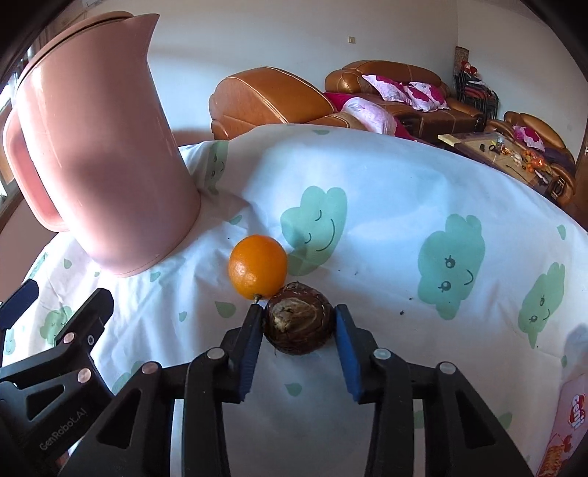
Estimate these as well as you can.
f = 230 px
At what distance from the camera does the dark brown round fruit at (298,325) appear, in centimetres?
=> In camera coordinates, the dark brown round fruit at (298,325) has a depth of 10.4 centimetres.
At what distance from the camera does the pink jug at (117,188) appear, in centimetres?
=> In camera coordinates, the pink jug at (117,188) has a depth of 11.9 centimetres.
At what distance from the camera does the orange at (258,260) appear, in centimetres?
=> In camera coordinates, the orange at (258,260) has a depth of 12.3 centimetres.
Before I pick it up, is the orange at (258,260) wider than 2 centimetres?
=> Yes
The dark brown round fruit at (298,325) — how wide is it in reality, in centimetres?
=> From the image, the width of the dark brown round fruit at (298,325) is estimated at 3.6 centimetres.
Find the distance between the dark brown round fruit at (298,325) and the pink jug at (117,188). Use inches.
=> Going straight from the dark brown round fruit at (298,325) to the pink jug at (117,188) covers 6.1 inches.
